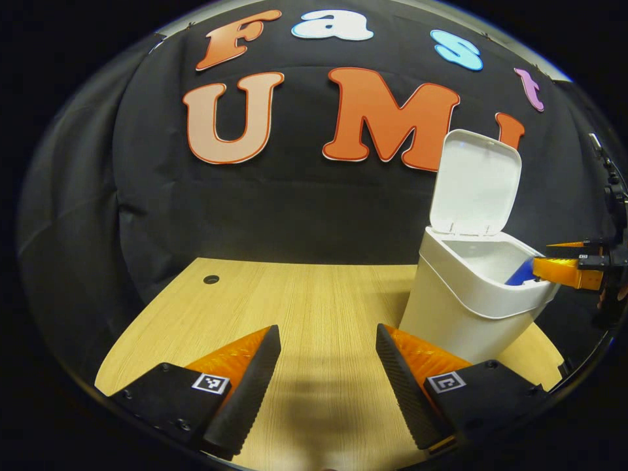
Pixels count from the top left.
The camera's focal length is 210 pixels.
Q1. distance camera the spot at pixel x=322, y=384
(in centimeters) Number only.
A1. 31.3

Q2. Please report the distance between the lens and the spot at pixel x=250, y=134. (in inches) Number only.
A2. 19.5

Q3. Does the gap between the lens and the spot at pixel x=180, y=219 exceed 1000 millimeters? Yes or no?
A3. No

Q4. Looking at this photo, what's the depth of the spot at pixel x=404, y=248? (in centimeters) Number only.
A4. 69.3

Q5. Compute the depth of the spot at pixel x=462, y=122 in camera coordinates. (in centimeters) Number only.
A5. 43.6

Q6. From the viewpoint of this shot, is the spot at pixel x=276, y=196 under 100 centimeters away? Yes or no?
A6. Yes

